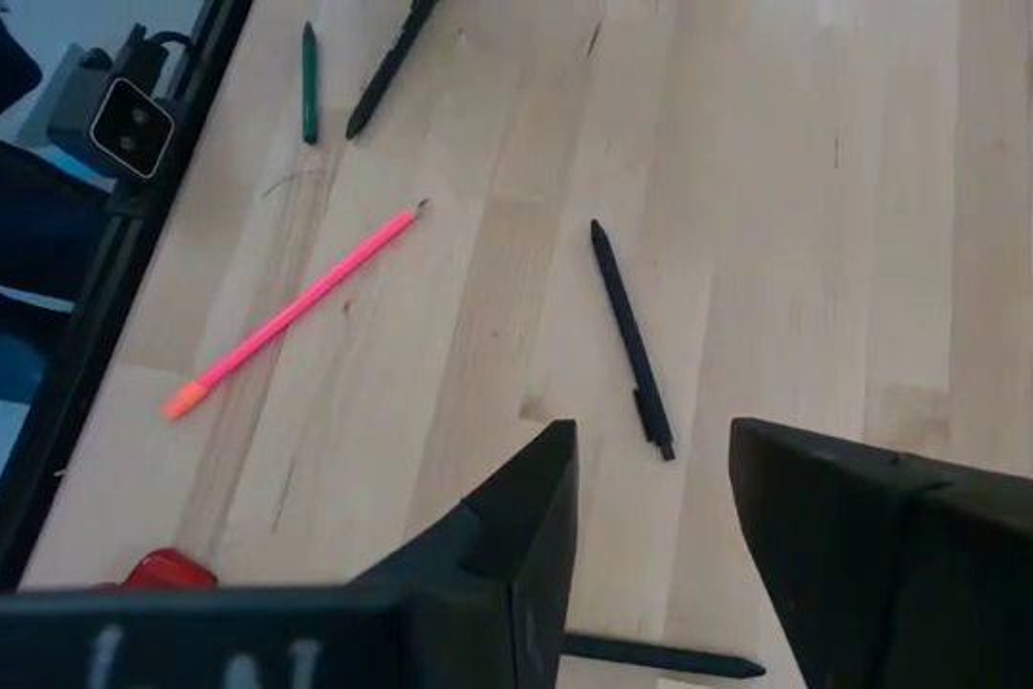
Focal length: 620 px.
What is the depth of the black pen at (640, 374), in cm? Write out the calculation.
Real size ≈ 14.6 cm
Endpoints: (594, 220), (666, 460)
Size in the image = √((666 − 594)² + (460 − 220)²) = 251 px
Distance from the camera = focal length × real size / size in the image = 620 × 14.6 / 251 = 36.1 cm
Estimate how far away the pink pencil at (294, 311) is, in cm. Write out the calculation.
Real size ≈ 18.1 cm
Endpoints: (164, 416), (421, 210)
Size in the image = √((421 − 164)² + (416 − 210)²) = 329 px
Distance from the camera = focal length × real size / size in the image = 620 × 18.1 / 329 = 34.1 cm
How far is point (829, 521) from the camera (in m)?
0.074
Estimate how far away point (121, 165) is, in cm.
34.5
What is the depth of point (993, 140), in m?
0.392
